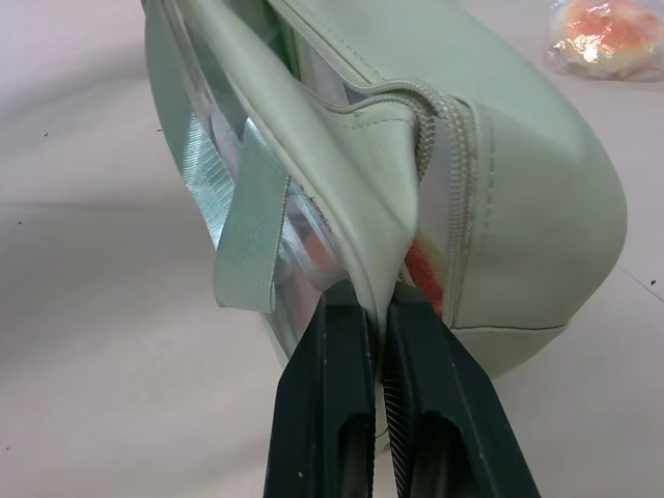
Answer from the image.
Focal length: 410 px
Camera-to-surface at x=128, y=407 range? I need it in inches. Just the number.
=> 7.8
What's the camera depth reading for the surface at x=367, y=474? I need it in inches. Just the number.
=> 2.6
Could you work out the distance between the surface at x=352, y=349 and the surface at x=330, y=205? I need it in inches. Just the number.
=> 1.1
In terms of depth, which comes first from the camera: the surface at x=276, y=266 or the surface at x=300, y=182?
=> surface at x=300, y=182
Is the camera more than 6 inches away from the surface at x=416, y=117? Return a boolean.
=> False
Range to the surface at x=352, y=349? I need it in inches. Just the number.
=> 2.7
